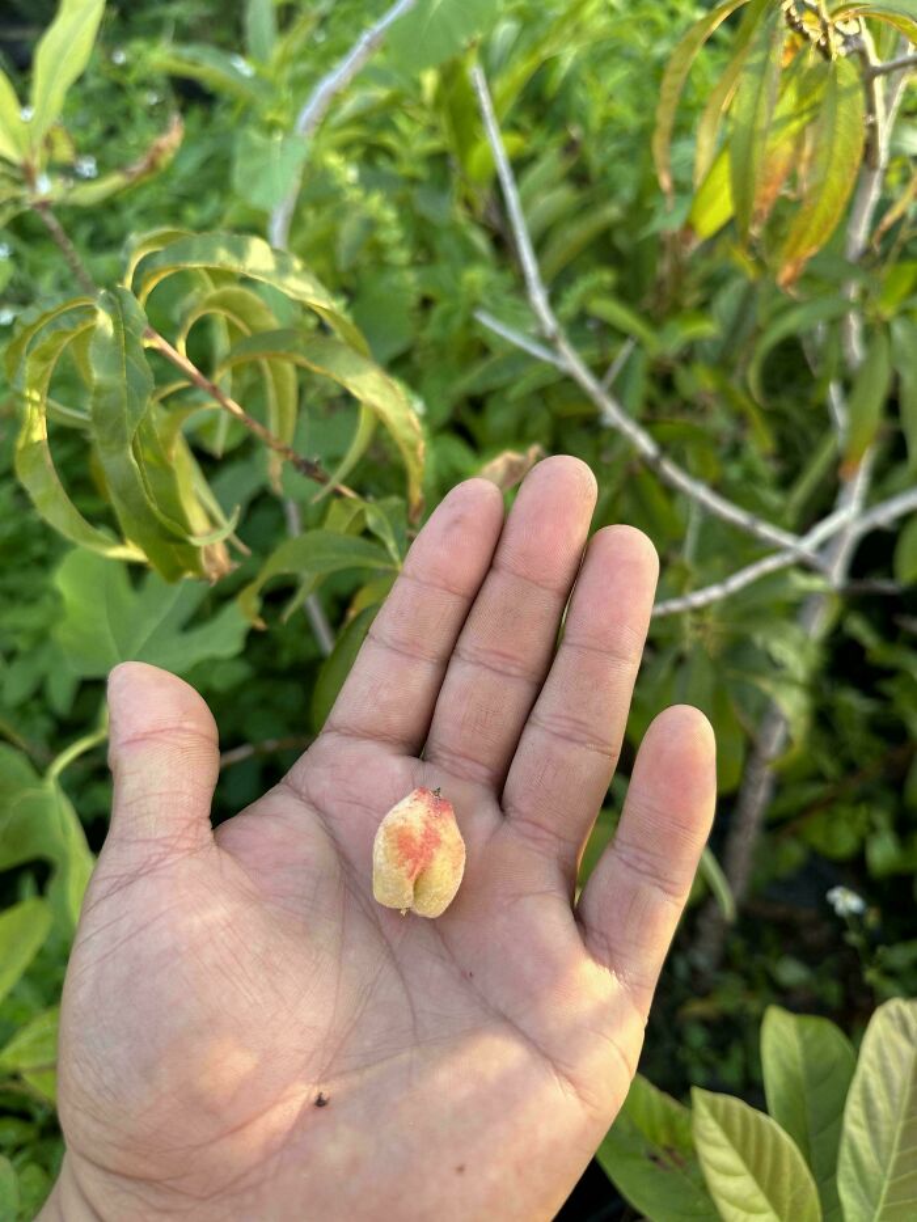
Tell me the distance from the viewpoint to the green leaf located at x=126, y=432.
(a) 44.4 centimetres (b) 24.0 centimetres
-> (a)
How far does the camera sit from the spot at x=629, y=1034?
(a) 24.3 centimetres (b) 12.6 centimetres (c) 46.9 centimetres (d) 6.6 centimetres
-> (c)
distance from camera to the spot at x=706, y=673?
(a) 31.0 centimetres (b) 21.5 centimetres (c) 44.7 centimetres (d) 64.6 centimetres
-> (d)
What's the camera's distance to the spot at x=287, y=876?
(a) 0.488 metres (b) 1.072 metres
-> (a)
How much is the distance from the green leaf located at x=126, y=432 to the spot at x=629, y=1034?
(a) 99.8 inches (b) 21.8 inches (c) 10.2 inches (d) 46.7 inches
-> (c)
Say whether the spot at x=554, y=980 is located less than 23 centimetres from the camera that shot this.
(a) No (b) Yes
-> (a)
